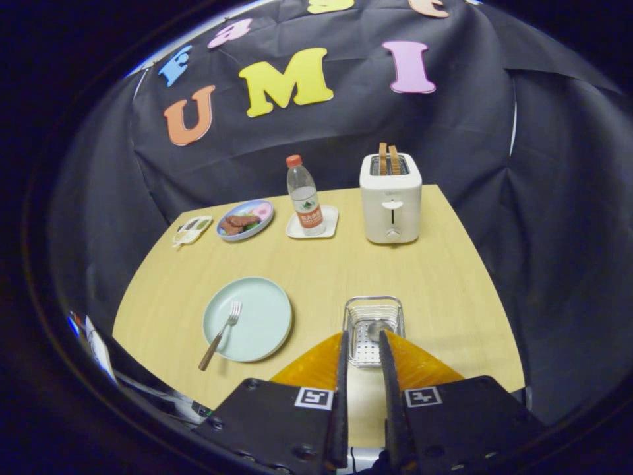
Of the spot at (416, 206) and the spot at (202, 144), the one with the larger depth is the spot at (202, 144).
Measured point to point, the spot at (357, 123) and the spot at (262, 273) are 25.2 inches apart.
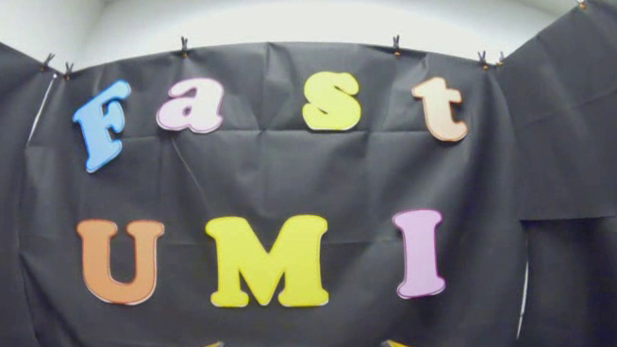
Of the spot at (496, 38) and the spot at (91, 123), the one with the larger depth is the spot at (496, 38).
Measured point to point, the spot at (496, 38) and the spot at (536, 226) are 41.7 inches apart.
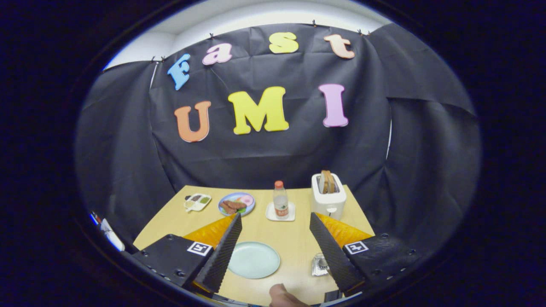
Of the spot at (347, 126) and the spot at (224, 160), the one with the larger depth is the spot at (224, 160).
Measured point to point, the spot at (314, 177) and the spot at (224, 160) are 23.7 inches apart.
